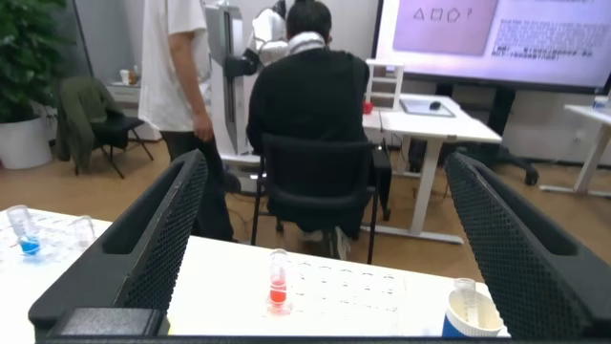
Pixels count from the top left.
Operator: Between the surface at (305, 94) and the surface at (374, 314), which is further from where the shot was taken?
Robot: The surface at (305, 94)
Operator: How far off is the surface at (332, 110) from whoever took this picture?
Robot: 4.1 feet
Operator: How far apart, point to point, are the surface at (332, 110) and the surface at (99, 46)?
Robot: 9.6 feet
Operator: How much is the distance from the surface at (101, 209) to the surface at (590, 99)?
Robot: 13.7 feet
Operator: How far does the surface at (467, 258) sit from the surface at (305, 94)?
Robot: 4.4 feet
Operator: How far is the surface at (99, 46) from where the picture was taken?
Robot: 9.9 feet
Operator: how much further is the surface at (590, 99) than the surface at (101, 209) from the cam
Robot: 2.2 feet
Operator: I want to know how far the surface at (467, 258) is from the camera.
Robot: 5.8 feet
